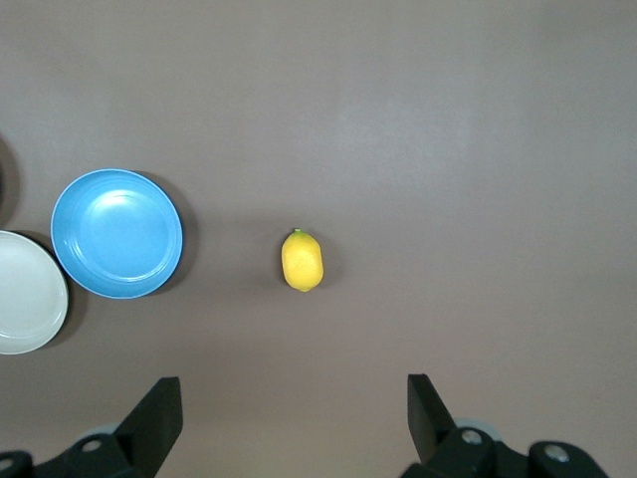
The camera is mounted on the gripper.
What distance is the spot at (x=25, y=291) from the camera at in centimetres? Leave out the unit. -> 60.7
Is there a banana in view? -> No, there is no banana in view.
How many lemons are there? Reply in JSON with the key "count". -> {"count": 1}
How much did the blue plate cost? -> I can't tell the blue plate's price from a photo.
